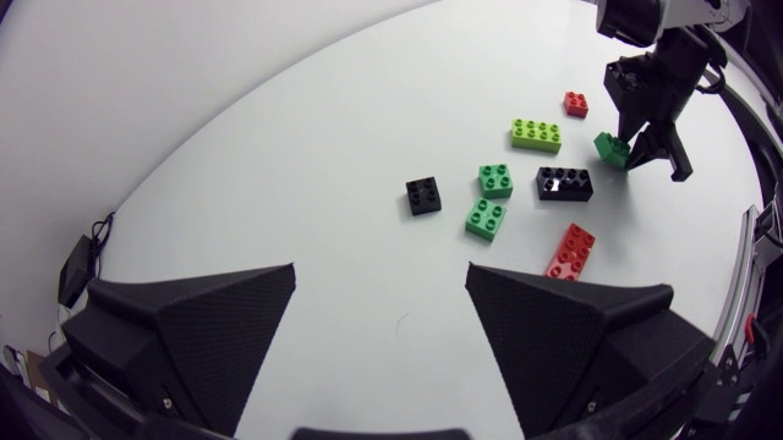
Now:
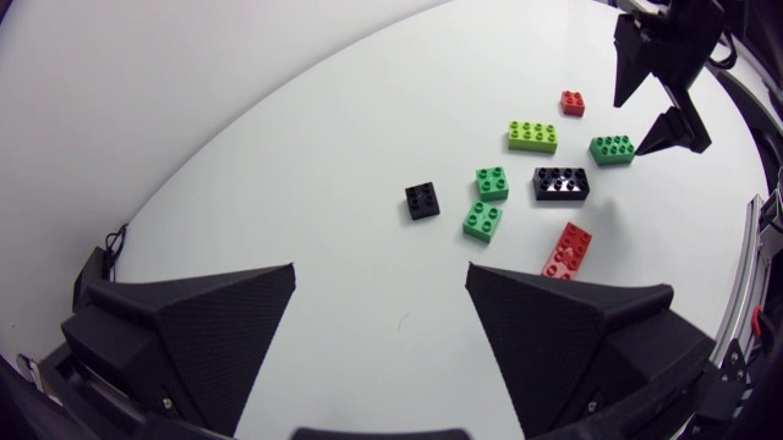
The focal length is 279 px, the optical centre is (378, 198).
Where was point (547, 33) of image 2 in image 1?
[550, 34]
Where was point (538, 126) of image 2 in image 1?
[543, 125]
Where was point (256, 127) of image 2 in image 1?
[249, 115]
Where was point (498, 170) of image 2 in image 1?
[502, 167]
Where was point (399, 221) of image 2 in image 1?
[399, 216]
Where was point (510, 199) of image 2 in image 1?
[514, 198]
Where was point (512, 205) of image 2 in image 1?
[515, 204]
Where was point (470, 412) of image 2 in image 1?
[469, 412]
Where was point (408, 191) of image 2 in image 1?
[408, 185]
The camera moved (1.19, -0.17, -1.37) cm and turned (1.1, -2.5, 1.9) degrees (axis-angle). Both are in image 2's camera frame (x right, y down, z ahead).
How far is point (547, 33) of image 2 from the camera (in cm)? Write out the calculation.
Same point in image 1: (550, 34)
Lens distortion: too large to triangulate
Estimated depth ≈ 43.5 cm
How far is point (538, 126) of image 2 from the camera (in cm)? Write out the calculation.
Same point in image 1: (543, 125)
Lens distortion: too large to triangulate
Estimated depth ≈ 29.8 cm
